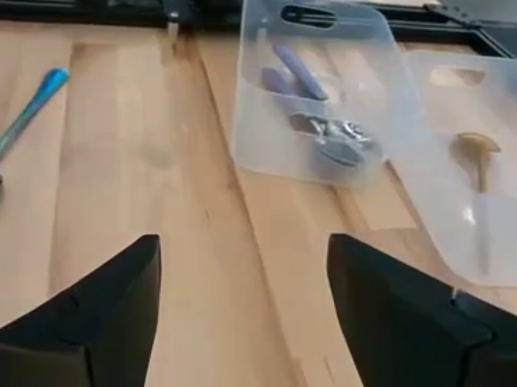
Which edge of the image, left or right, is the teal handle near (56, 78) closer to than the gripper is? left
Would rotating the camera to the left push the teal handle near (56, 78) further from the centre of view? no
